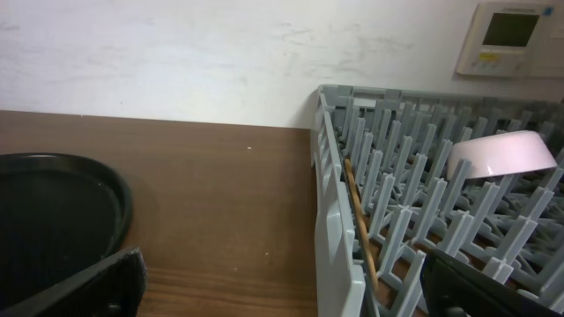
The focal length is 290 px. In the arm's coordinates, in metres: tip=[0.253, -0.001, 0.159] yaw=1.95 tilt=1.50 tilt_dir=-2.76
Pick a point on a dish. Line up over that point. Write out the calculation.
Dish: pixel (502, 154)
Going straight down, the gripper lands: below the picture
Error right in the picture ≈ 0.265 m
Error up in the picture ≈ 0.232 m
Picture right, in the arm's axes = (cos(yaw), sin(yaw)) = (cos(1.95), sin(1.95)) = (-0.370, 0.929)
Picture up, in the arm's axes = (-sin(yaw), cos(yaw)) = (-0.929, -0.370)
Move = error right * picture right + error up * picture up = 0.265 * (-0.370, 0.929) + 0.232 * (-0.929, -0.370) = (-0.314, 0.160) m
New position = tip + move = (0.253, -0.001) + (-0.314, 0.160) = (-0.061, 0.159) m
Distance to move = sqrt((-0.314)^2 + 0.160^2) = 0.352 m
Lined up before moving (within 0.02 m)? 0.352 >= 0.02, so no
